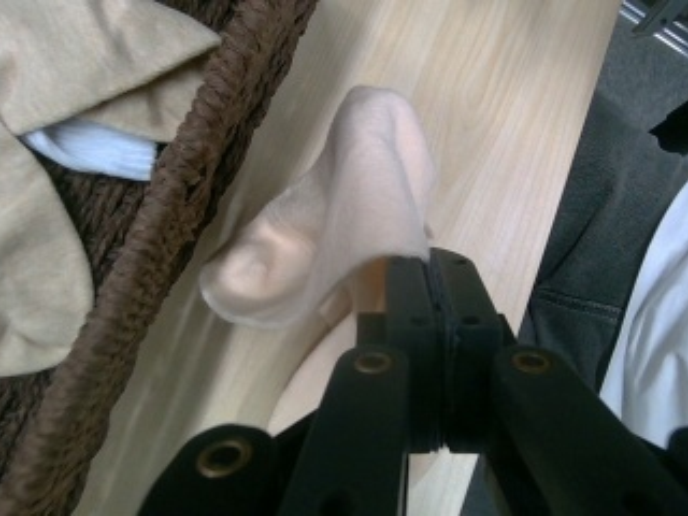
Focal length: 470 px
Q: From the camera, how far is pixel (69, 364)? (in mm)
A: 104 mm
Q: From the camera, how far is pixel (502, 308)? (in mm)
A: 250 mm
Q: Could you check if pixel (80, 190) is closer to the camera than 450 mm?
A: Yep
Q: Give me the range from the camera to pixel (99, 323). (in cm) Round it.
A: 11 cm
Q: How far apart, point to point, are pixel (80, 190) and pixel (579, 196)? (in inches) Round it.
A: 13 in
